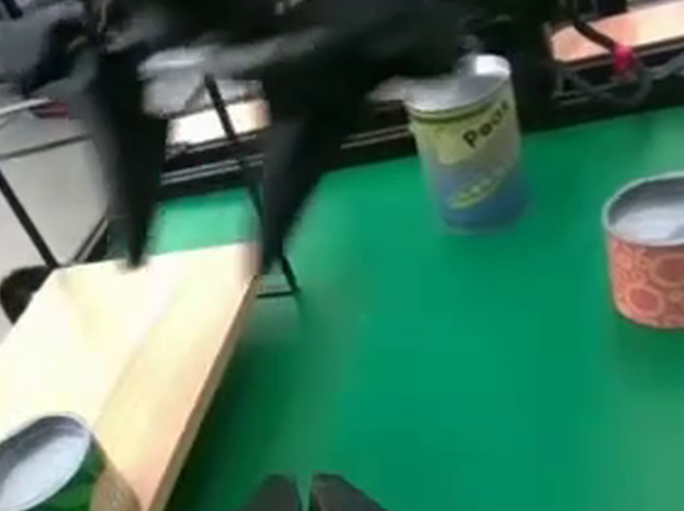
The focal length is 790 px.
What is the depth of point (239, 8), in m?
0.27
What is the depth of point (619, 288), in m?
0.43
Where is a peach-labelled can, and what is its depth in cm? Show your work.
Pixel: (670, 217)
Opposite edges: (674, 173), (674, 327)
Size in pixels = 327 - 173 = 154 px
Real size ≈ 8.2 cm
Distance from the camera = focal length · real size / size in pixels = 790 · 8.2 / 154 = 42.1 cm
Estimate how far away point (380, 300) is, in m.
0.53
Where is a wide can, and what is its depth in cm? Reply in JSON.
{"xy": [54, 492], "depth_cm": 35.1}
